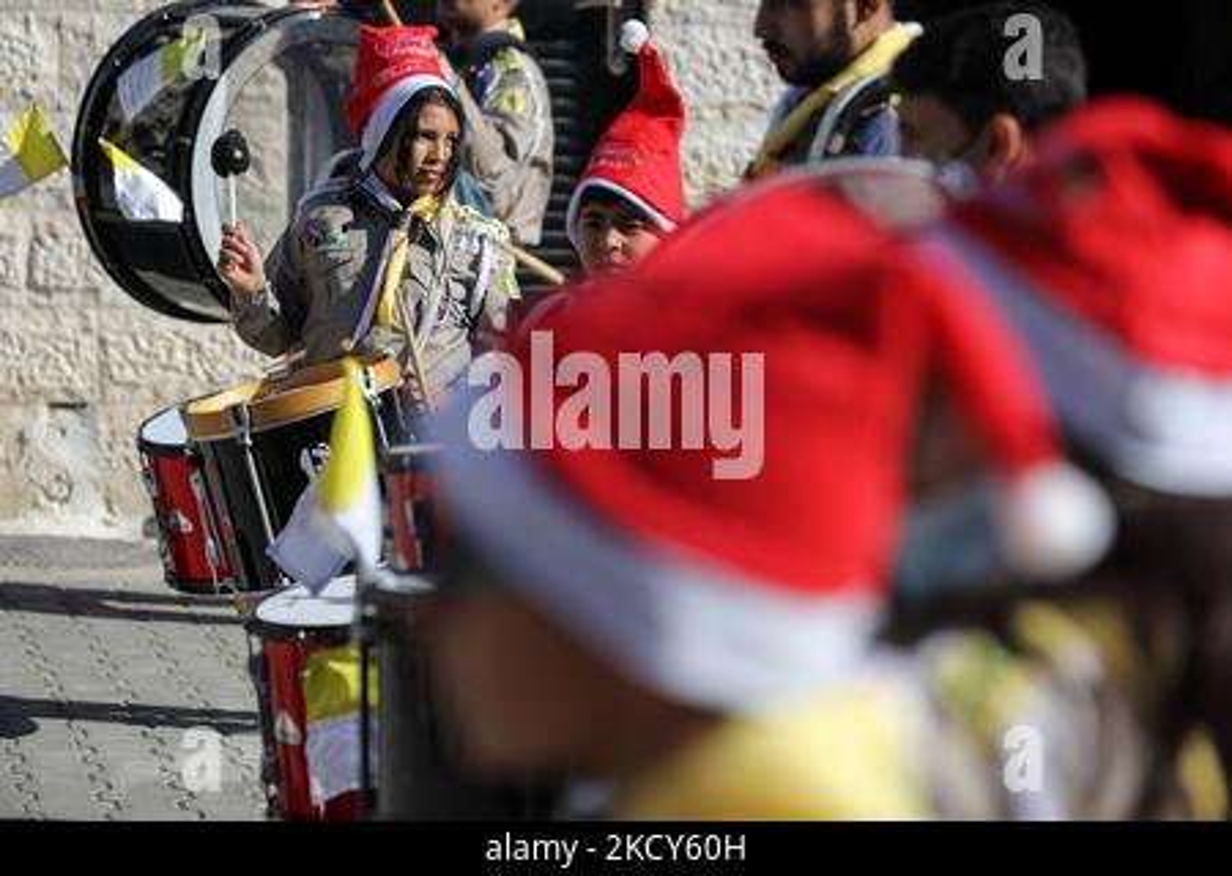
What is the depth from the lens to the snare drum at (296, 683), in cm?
830.4
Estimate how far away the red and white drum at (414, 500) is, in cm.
701.8
